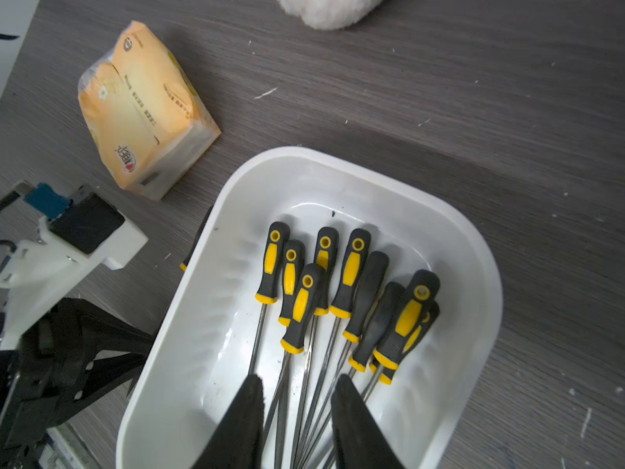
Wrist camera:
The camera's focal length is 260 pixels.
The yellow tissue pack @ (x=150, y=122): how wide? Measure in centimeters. 13.7 cm
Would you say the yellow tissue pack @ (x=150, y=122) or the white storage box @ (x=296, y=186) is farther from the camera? the yellow tissue pack
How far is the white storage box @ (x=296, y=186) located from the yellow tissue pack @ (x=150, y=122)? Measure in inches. 5.7 in
